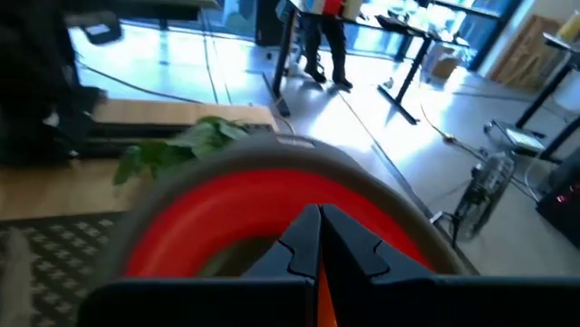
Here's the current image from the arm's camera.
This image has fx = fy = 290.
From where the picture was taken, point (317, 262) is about 6 cm away.
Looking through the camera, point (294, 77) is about 295 cm away.
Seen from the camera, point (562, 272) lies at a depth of 174 cm.
